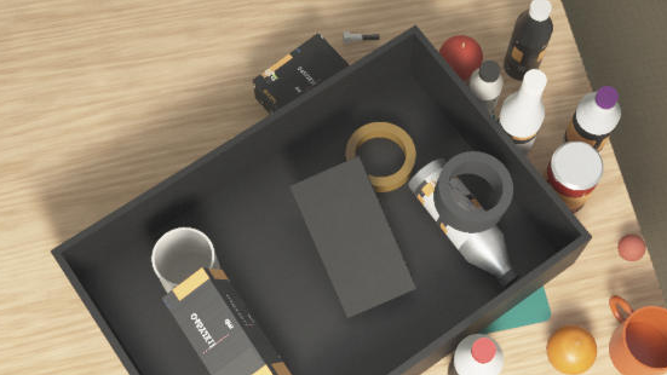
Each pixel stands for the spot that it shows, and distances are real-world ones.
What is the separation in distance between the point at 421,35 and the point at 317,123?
0.20m

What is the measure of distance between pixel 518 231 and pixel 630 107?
2.942ft

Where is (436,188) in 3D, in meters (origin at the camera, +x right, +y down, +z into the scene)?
(0.142, 0.001, 1.418)

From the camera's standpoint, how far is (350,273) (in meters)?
1.43

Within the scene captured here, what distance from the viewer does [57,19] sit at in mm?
1634

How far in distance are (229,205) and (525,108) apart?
1.490ft

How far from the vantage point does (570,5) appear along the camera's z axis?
236.4cm

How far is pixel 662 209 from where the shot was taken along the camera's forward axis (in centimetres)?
217.6

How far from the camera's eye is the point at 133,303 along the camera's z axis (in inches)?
57.50

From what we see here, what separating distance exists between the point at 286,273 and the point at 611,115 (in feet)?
1.68

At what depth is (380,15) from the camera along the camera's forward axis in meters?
1.64

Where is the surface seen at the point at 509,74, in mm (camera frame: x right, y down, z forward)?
(274, -177, 1593)

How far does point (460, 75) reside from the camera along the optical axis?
5.101 feet

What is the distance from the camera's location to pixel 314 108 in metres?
1.49

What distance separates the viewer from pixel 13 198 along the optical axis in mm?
1523

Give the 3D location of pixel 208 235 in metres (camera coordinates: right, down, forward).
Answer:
(-0.180, 0.069, 1.497)

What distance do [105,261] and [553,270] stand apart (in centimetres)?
63.1
